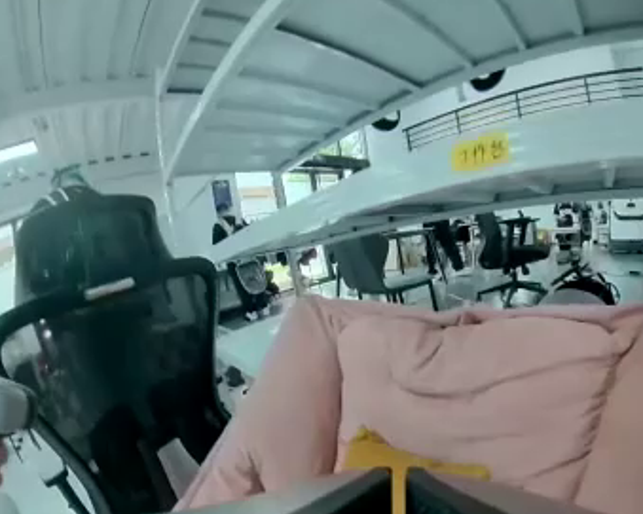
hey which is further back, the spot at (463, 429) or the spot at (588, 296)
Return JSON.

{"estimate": "spot at (588, 296)"}

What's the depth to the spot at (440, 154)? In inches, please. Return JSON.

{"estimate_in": 11.4}

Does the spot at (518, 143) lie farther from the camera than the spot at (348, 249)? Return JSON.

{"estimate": false}

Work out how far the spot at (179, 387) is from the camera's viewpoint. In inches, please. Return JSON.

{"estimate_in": 24.8}

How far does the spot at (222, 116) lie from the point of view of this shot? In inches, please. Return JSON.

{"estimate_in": 36.6}

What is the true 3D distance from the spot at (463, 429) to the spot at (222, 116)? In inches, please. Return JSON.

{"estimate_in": 41.1}

